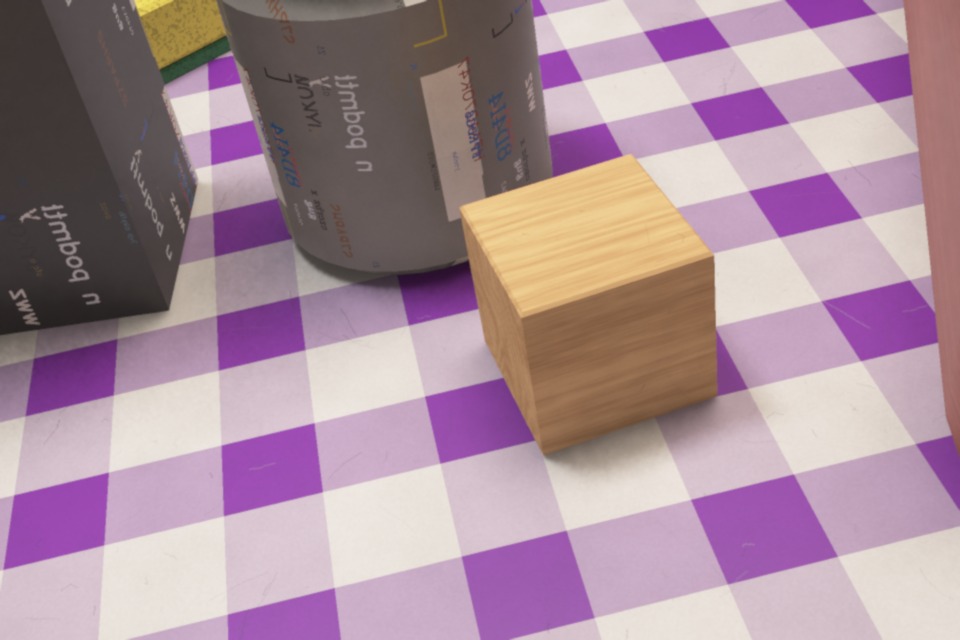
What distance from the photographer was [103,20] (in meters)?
0.322

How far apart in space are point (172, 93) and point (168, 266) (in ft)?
0.389

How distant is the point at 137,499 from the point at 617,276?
12.8 centimetres

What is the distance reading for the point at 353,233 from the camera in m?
0.327

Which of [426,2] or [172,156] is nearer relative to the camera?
[426,2]

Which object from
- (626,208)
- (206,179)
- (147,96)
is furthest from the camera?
(206,179)

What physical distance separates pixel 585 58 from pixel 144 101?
0.504 feet

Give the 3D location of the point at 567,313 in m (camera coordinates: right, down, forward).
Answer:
(0.019, -0.001, 0.256)

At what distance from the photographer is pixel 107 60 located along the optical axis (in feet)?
1.053

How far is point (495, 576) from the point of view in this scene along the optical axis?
258 millimetres

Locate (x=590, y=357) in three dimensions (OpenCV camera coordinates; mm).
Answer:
(24, 8, 266)

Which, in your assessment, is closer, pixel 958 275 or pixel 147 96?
pixel 958 275

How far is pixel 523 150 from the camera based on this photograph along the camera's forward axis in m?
0.329

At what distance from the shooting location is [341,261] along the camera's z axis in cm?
33.7

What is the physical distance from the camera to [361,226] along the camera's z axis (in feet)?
1.065

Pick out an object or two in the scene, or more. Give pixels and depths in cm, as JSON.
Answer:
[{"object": "cube", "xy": [593, 301], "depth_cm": 25.7}]

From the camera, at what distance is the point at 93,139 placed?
1.003ft

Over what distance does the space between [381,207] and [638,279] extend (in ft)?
0.292
